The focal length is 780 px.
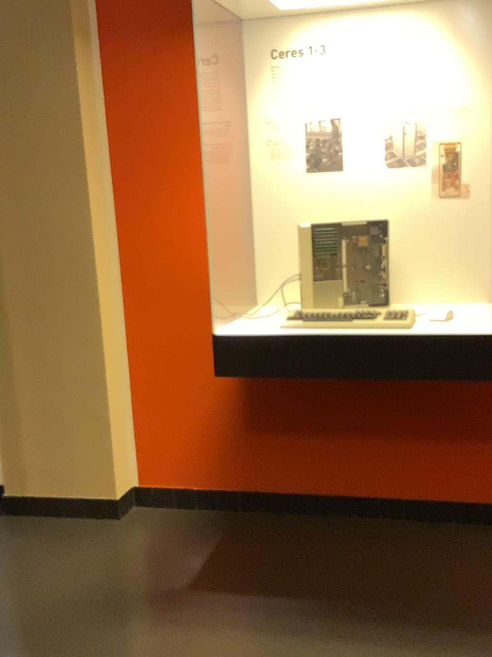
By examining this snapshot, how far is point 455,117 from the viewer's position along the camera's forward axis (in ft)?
7.54

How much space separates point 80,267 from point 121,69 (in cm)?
82

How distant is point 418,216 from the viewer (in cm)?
237

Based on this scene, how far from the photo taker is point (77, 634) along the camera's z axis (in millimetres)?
2492

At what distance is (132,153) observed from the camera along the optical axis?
3.22 metres

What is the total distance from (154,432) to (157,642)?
113 cm

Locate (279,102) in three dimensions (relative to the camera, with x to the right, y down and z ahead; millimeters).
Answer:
(127, -864, 2984)

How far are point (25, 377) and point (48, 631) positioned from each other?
3.90 feet

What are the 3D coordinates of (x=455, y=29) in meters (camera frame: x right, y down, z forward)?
(0.72, -1.03, 2.67)

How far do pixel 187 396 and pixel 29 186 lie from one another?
42.6 inches

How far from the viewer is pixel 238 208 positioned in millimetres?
3119

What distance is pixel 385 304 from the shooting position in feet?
8.27

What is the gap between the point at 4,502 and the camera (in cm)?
356

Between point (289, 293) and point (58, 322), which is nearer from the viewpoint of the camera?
point (289, 293)

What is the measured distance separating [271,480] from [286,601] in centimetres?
77

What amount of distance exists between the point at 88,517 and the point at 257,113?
1.84 m

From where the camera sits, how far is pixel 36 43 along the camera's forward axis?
121 inches

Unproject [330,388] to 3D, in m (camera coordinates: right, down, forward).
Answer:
(0.34, 0.24, 3.15)

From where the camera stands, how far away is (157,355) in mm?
3344

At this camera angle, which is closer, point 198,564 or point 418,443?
point 198,564
